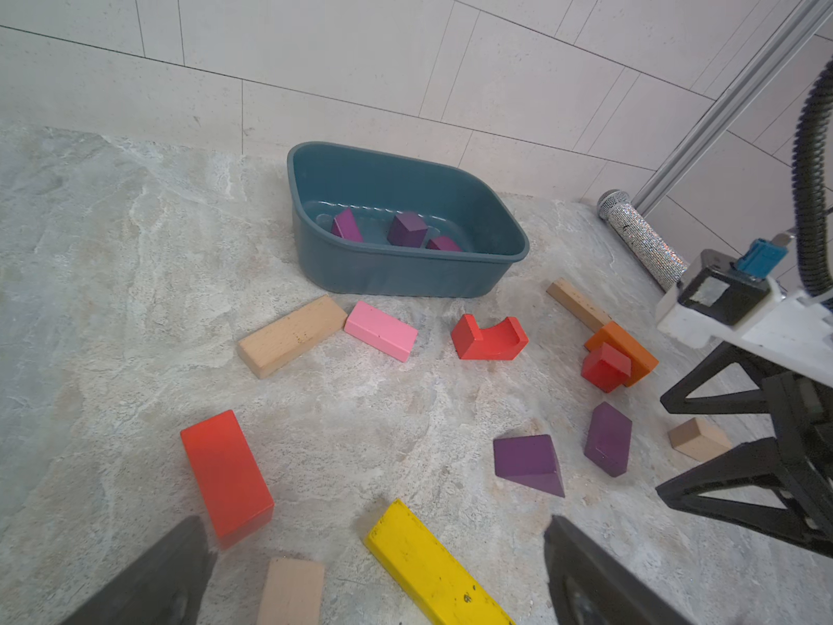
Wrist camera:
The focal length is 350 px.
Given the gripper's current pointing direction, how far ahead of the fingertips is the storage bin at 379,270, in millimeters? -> 243mm.
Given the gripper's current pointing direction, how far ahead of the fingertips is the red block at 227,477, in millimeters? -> 74mm.
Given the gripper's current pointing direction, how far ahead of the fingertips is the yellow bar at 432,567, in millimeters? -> 59mm.
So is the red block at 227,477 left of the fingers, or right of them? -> Left.
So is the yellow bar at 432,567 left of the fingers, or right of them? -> Right.
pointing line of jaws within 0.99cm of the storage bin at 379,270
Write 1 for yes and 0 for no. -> 0
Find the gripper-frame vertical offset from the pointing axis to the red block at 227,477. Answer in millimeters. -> Down: 74mm.
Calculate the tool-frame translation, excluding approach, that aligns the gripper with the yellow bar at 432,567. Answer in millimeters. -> Right: 29mm and down: 126mm.
